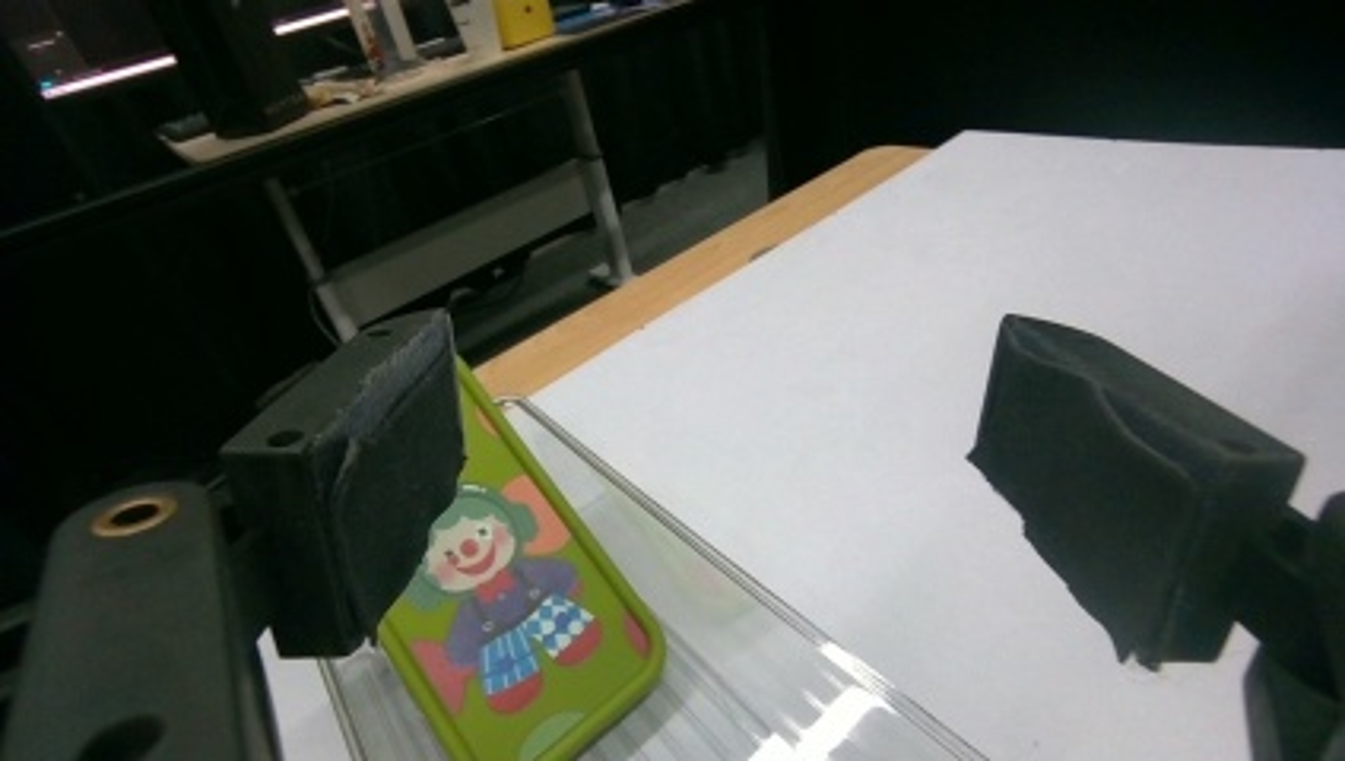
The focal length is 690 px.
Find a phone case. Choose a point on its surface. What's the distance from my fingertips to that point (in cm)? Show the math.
Where the fingertips would meet: pixel (702, 351), depth ≈ 10.8 cm
Phone case: pixel (521, 635), depth ≈ 22.6 cm
Forward = object depth - fingertip depth = 22.6 - 10.8 = 11.8 cm
Right of the fingertips ≈ -5.4 cm
Down from the fingertips ≈ 8.8 cm
Straight-line distance = √(forward² + right² + down²) = √(11.8² + (-5.4)² + 8.8²) = 15.7 cm
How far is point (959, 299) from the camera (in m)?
0.405
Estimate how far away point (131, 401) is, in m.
1.408
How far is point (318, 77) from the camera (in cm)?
131.2
